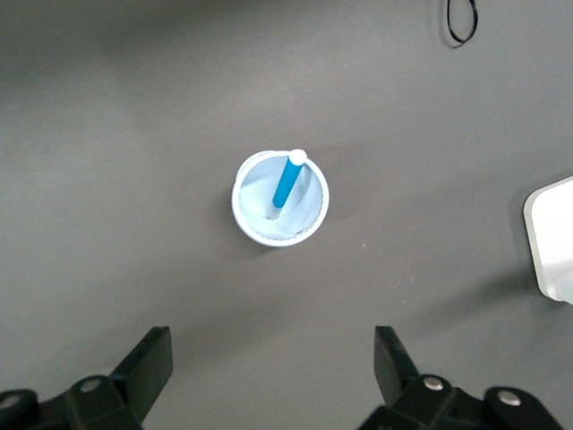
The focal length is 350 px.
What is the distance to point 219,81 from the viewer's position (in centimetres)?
38.6

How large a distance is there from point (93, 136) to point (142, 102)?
6.6 cm

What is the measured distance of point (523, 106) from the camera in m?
0.442

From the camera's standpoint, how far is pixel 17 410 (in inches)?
3.72

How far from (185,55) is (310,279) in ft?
0.984

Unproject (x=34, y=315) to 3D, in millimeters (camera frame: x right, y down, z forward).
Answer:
(-301, 118, 406)

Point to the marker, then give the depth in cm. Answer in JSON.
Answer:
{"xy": [286, 183], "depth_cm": 33.5}

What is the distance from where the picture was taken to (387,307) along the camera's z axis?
0.470m

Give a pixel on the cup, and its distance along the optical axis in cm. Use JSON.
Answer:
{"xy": [309, 219], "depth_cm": 35.1}

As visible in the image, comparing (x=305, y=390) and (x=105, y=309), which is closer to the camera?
(x=105, y=309)

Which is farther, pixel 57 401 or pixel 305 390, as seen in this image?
pixel 305 390

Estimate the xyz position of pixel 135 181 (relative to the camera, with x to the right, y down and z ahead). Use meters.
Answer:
(-0.175, -0.040, 0.393)

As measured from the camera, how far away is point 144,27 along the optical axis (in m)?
0.365

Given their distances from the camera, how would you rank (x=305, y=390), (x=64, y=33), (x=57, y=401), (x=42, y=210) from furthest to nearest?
(x=305, y=390) > (x=42, y=210) > (x=64, y=33) > (x=57, y=401)

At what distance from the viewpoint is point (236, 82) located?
1.275 ft

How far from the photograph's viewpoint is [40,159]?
14.77 inches

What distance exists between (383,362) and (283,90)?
0.334m

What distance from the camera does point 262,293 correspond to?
1.446 feet

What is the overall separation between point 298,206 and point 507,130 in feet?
0.959
